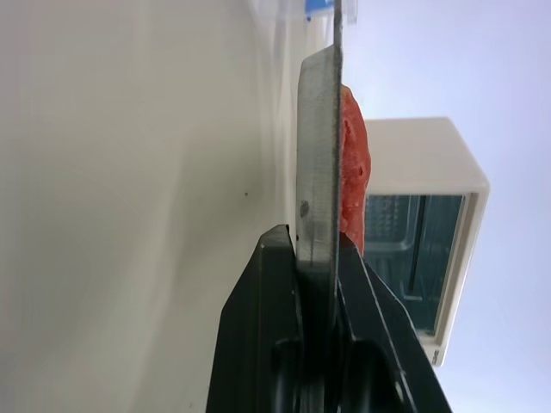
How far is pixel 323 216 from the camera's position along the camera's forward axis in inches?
2.49

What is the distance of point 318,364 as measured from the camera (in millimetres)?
62

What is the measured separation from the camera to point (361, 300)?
0.063 metres

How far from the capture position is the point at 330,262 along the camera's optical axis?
6.3cm

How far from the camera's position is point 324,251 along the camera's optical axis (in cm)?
6.4

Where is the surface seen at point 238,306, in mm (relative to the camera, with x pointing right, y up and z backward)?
(-7, -19, -64)

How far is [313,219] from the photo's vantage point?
0.065 m

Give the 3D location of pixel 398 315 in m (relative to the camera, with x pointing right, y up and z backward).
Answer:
(0.023, -0.020, -0.063)

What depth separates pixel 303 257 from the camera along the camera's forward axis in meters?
0.067

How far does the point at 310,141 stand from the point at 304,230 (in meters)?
0.018

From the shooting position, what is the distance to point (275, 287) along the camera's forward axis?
0.209 ft

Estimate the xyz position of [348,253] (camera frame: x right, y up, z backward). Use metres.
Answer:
(0.016, -0.010, -0.074)

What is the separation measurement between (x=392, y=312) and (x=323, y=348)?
0.015 meters

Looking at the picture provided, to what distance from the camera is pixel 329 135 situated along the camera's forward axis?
64mm

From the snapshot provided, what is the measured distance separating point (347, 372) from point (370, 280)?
18mm
